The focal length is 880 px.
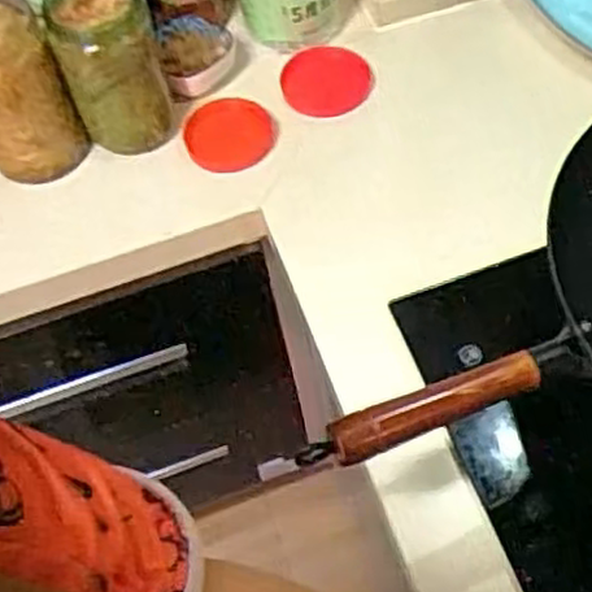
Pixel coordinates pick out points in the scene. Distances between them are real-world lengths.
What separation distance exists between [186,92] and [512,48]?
38.0 centimetres

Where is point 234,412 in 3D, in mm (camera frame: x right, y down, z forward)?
(-78, 149, 1148)

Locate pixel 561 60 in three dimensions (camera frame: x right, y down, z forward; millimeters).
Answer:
(305, -271, 976)

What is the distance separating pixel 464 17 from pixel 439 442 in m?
0.540

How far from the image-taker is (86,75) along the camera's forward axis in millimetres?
861

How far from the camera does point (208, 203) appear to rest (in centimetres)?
89.4

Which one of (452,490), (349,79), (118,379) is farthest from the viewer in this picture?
(118,379)

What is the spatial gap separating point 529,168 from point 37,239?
0.506m

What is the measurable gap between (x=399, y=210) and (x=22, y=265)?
379 mm

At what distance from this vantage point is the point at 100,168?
92.4cm

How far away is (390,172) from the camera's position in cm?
90.0

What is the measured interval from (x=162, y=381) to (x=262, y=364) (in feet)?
0.410

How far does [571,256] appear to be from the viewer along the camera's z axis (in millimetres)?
694

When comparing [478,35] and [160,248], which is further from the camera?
[478,35]

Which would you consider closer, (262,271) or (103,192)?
(103,192)

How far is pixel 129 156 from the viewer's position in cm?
92.5

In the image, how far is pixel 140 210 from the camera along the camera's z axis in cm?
89.6

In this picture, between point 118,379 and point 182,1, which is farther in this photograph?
point 118,379

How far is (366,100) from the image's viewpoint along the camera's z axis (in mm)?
963

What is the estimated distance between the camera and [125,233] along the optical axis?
89.0 cm

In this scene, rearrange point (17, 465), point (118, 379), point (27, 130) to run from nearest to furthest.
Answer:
1. point (17, 465)
2. point (27, 130)
3. point (118, 379)

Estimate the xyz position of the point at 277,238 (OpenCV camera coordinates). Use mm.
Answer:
(-18, -59, 890)

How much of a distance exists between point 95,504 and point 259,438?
31.24 inches
